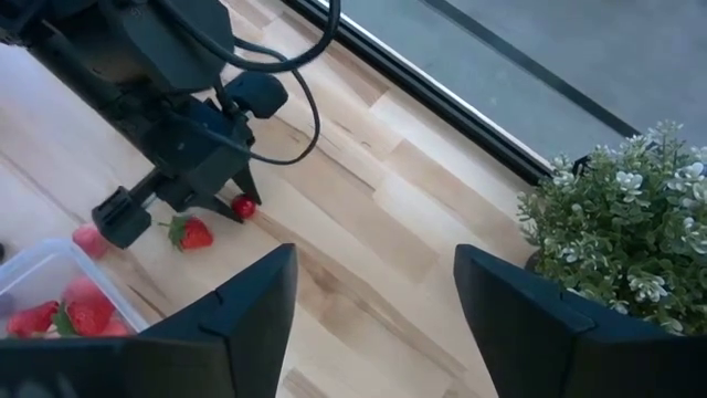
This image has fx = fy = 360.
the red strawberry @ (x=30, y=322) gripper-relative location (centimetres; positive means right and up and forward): (-27, -14, 14)
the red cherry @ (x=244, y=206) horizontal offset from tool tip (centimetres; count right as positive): -12
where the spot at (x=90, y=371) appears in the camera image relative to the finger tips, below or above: below
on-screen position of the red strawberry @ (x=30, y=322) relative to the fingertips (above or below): below
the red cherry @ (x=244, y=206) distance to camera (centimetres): 36
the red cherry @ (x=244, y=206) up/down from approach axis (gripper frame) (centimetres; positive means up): -8
